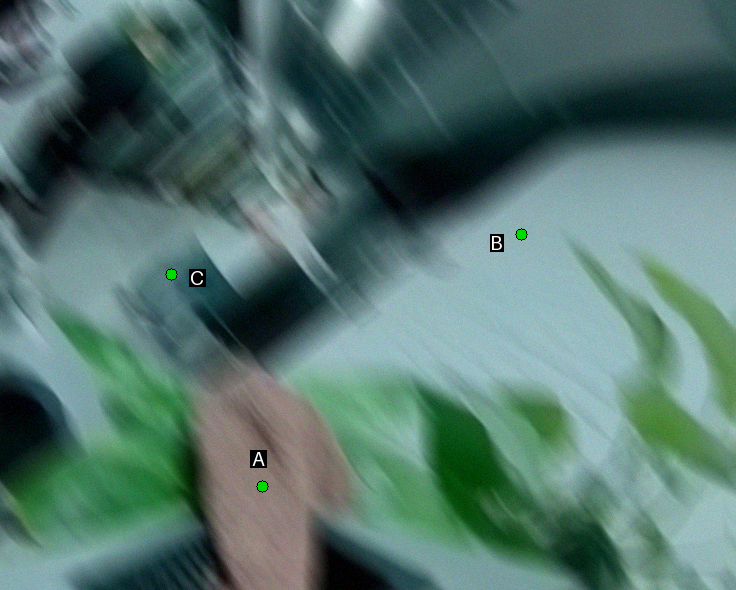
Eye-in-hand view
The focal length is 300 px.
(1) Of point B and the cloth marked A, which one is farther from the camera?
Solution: Point B
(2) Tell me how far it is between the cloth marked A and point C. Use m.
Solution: 2.43 m
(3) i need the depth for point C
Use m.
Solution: 2.00 m
